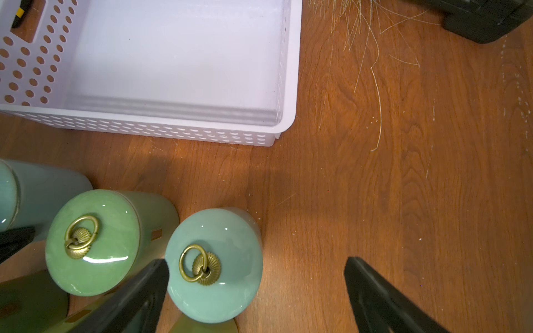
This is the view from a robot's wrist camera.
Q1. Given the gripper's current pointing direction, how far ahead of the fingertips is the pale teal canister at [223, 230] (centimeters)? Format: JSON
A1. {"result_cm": 4.6}

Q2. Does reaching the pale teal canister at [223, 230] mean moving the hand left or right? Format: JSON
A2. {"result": "left"}

